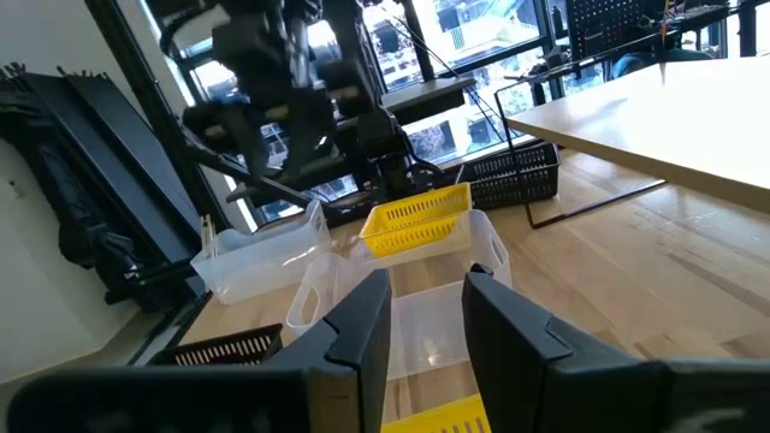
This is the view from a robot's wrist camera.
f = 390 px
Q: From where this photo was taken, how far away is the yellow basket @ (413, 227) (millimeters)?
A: It's 505 millimeters away.
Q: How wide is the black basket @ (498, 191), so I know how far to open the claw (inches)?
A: Around 4.9 inches, I'd say.
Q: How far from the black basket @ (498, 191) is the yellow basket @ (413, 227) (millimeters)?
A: I get 166 millimeters.
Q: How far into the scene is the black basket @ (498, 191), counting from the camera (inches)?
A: 23.2 inches or so.
